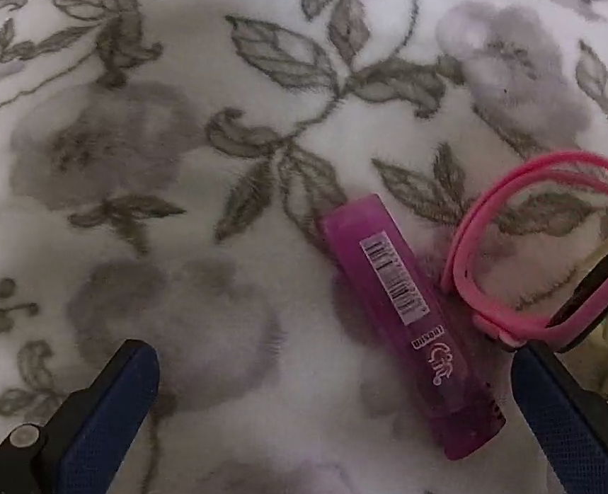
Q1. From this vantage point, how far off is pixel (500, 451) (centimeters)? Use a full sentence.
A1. The z-distance from the camera to pixel (500, 451) is 11.4 cm.

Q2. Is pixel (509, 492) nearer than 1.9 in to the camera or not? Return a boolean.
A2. False

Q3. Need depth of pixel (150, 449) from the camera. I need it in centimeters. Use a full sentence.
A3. Pixel (150, 449) appears at a camera distance of 11.3 cm.

